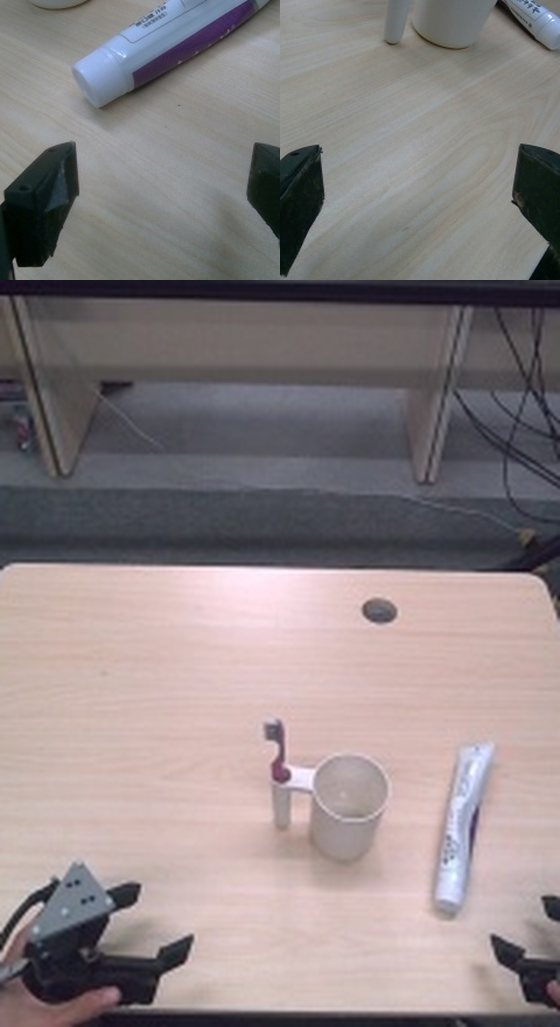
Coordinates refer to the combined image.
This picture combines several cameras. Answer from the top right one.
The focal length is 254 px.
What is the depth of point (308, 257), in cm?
11.4
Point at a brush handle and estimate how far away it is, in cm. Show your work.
Location: (396, 20)
Endpoints: (385, 20), (405, 22)
Size in the image = √((405 - 385)² + (22 - 20)²) = 20 px
Real size ≈ 1.6 cm
Distance = focal length · real size / size in the image = 254 · 1.6 / 20 = 20.3 cm
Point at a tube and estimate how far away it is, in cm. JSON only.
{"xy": [539, 20], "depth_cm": 27.9}
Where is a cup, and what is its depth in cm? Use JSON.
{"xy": [452, 20], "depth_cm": 21.9}
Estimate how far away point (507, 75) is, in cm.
24.1
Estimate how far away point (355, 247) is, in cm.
12.0
